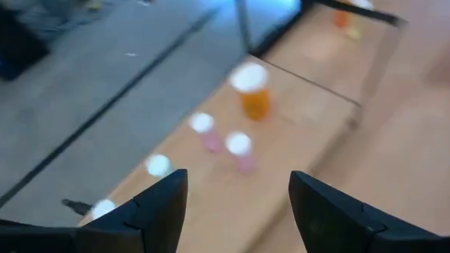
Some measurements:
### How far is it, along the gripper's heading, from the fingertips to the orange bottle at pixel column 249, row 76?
~0.227m.

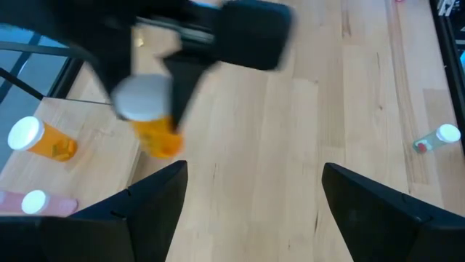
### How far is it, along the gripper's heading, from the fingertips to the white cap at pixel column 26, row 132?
~0.182m.

